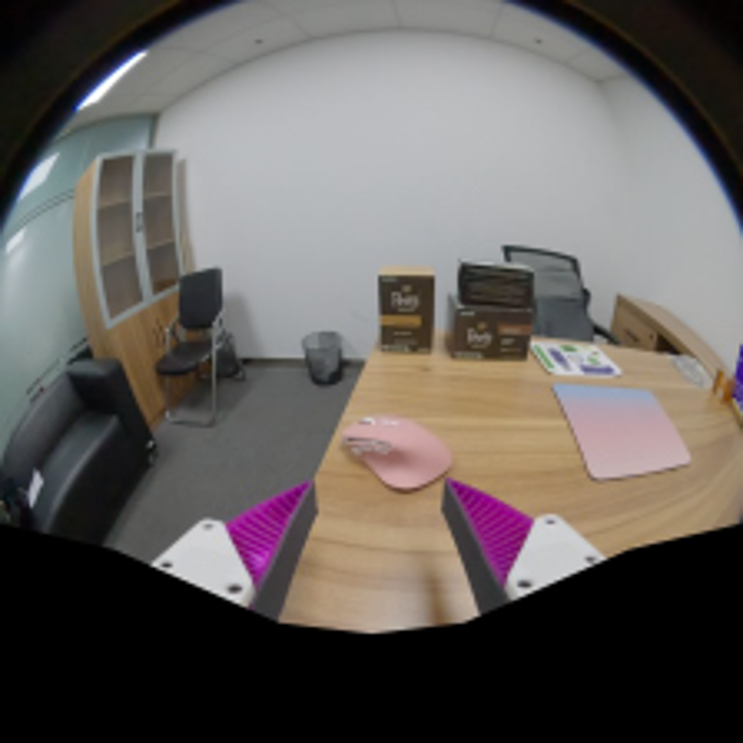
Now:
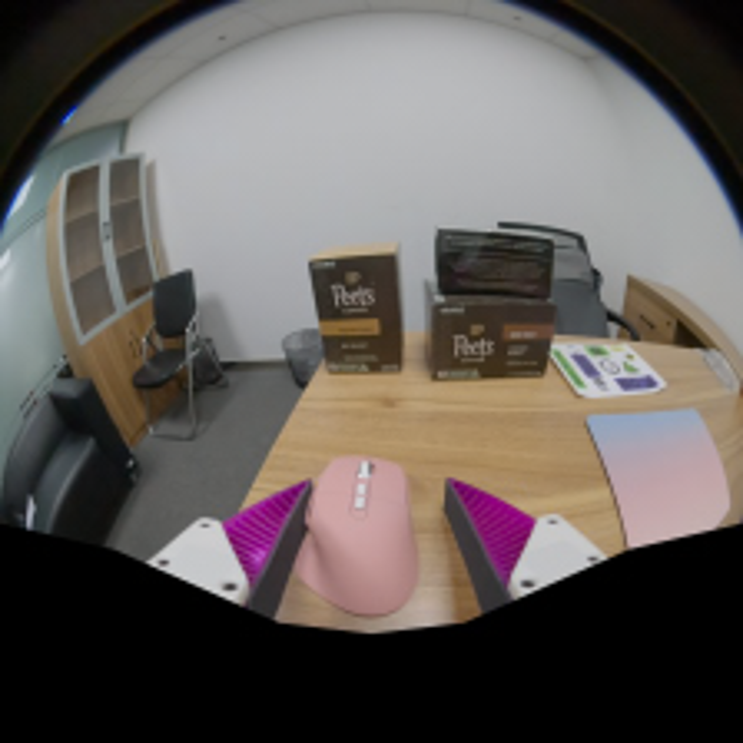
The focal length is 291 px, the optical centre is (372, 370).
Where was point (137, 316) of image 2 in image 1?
[163, 307]
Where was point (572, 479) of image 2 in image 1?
[541, 413]
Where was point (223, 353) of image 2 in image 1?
[242, 349]
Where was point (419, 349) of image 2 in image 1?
[443, 340]
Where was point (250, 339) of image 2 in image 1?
[269, 338]
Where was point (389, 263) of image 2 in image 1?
[430, 281]
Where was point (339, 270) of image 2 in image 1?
[398, 283]
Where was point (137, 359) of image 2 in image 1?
[160, 348]
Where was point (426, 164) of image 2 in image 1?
[441, 189]
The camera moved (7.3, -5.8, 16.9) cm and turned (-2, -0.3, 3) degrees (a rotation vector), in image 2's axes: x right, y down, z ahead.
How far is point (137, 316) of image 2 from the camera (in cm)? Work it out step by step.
In image 1: (163, 307)
Lens distortion: too large to triangulate
Depth: about 135.6 cm
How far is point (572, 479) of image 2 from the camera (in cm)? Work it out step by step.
In image 1: (541, 413)
Lens distortion: too large to triangulate
Depth: about 19.1 cm
